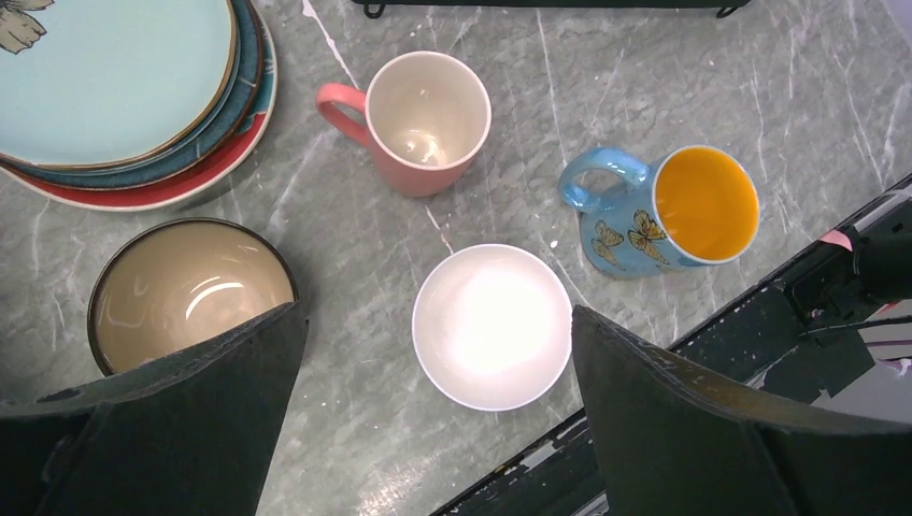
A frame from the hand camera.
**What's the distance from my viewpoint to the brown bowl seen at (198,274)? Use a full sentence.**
The distance from the camera to the brown bowl seen at (198,274) comes out to 32.5 cm.

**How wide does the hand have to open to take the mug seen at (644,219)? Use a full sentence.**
The estimated width of the mug seen at (644,219) is 8.0 cm.

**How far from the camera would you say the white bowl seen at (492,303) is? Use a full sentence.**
The camera sees the white bowl seen at (492,303) at a depth of 36.2 cm.

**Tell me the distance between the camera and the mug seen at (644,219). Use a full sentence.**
The camera sees the mug seen at (644,219) at a depth of 31.7 cm.

